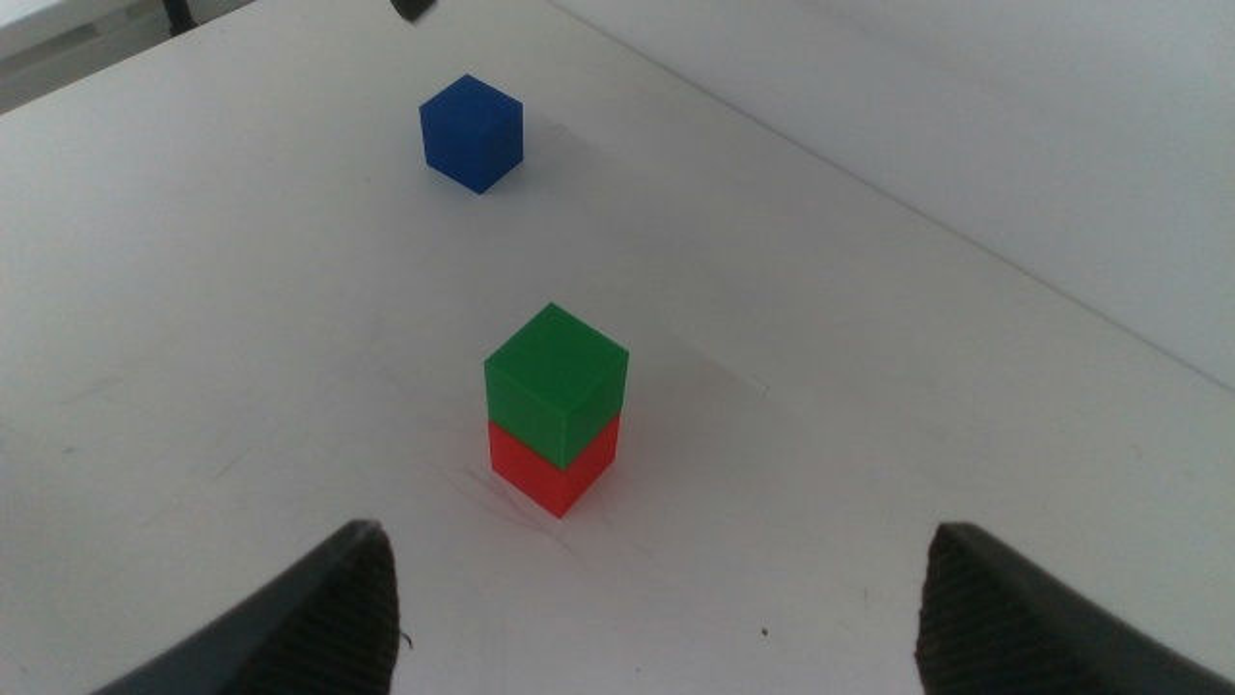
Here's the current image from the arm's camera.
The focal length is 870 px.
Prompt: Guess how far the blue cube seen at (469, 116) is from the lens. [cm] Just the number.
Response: 58.9

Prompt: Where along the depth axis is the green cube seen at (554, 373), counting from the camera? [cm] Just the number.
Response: 40.3

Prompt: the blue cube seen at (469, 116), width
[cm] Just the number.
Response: 7.7

